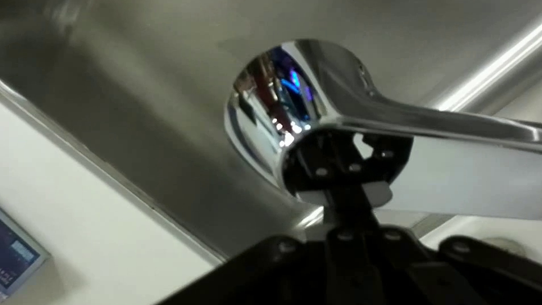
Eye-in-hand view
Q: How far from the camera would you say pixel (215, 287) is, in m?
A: 0.100 m
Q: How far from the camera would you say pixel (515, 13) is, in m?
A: 0.368 m
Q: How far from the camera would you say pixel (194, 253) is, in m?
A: 0.411 m
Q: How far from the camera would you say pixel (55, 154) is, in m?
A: 0.394 m
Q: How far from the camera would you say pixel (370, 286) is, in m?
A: 0.094 m
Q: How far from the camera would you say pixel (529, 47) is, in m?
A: 0.349 m
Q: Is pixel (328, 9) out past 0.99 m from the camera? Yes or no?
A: no
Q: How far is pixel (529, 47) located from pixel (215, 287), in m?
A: 0.356 m
